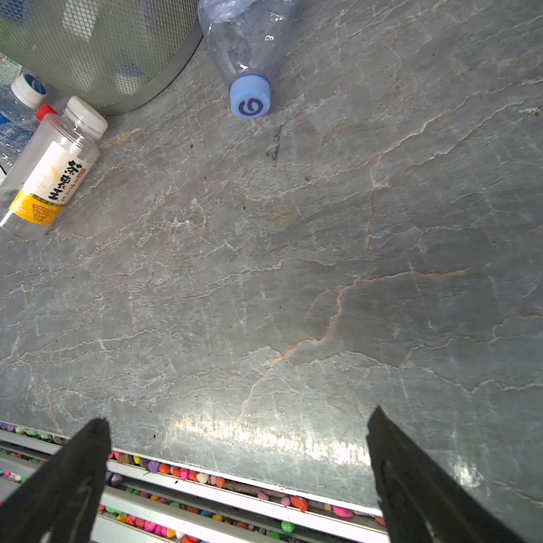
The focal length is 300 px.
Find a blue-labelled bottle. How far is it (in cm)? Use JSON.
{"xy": [247, 27], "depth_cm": 24.9}
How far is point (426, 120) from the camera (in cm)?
21.6
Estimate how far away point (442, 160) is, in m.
0.208
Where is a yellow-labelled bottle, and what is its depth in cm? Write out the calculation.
Pixel: (51, 168)
Edges: (9, 231), (91, 107)
Apparent span = sqrt((91 - 9)**2 + (231 - 107)**2) = 149 px
Physical span ~ 15.0 cm
Distance from the camera = focal length * physical span / apparent span = 300 * 15.0 / 149 = 30.2 cm
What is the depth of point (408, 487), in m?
0.071
